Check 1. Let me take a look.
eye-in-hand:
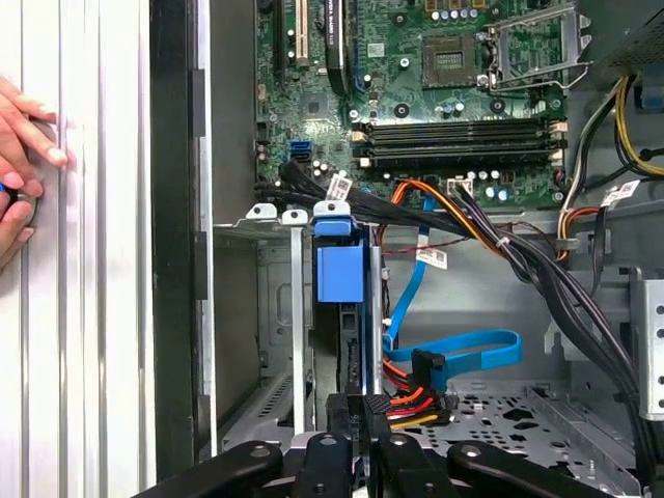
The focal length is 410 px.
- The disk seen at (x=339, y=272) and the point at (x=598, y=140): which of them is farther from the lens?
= point at (x=598, y=140)
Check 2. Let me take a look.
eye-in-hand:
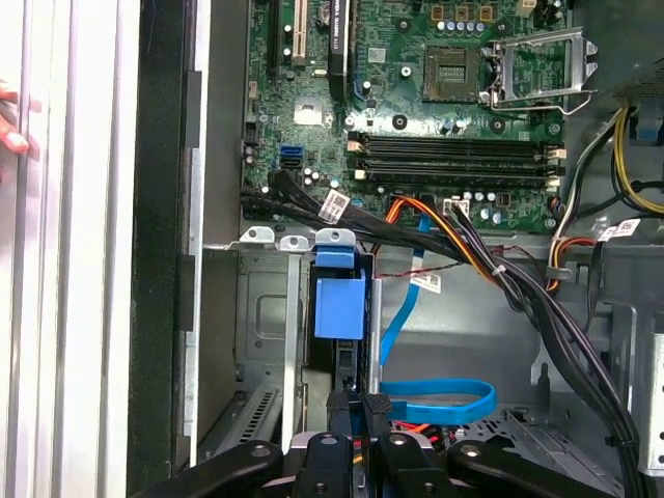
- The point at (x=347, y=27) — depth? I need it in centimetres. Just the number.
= 25.1
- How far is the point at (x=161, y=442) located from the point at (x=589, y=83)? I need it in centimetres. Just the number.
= 34.6
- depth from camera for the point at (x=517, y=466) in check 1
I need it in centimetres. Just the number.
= 9.5
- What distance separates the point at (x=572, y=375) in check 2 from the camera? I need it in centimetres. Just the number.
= 21.3
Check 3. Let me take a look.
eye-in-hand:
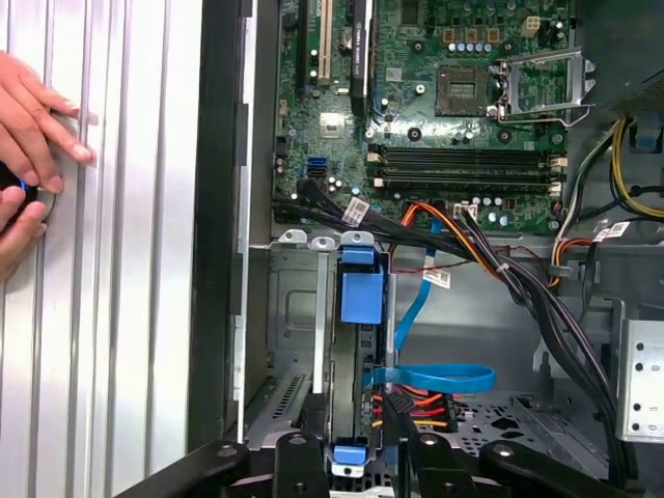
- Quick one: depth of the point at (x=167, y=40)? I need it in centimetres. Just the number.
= 39.4
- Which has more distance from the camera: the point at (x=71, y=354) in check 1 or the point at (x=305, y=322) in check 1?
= point at (x=71, y=354) in check 1
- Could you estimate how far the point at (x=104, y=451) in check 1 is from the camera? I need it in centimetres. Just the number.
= 37.9
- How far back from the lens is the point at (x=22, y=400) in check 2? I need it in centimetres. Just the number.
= 35.2
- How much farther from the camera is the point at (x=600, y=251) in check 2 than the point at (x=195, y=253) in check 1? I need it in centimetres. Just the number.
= 5.9
